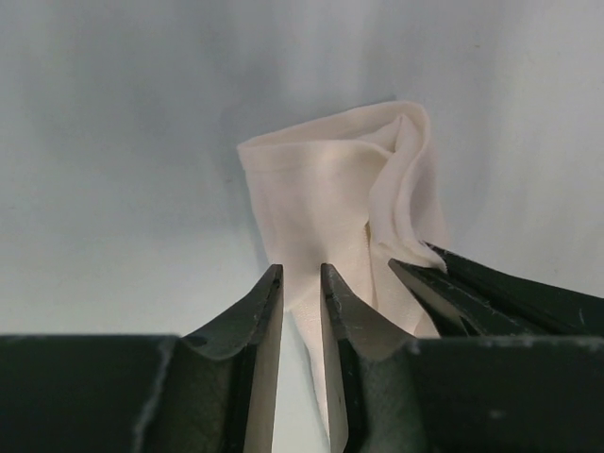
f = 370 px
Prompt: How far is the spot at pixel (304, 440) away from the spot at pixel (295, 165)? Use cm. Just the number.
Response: 19.7

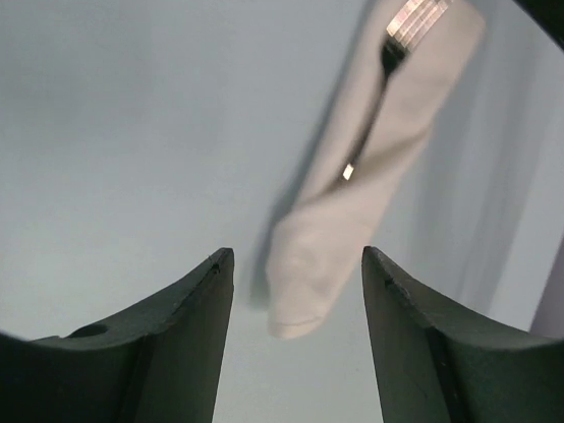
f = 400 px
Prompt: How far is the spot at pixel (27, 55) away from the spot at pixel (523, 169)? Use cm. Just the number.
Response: 52.1

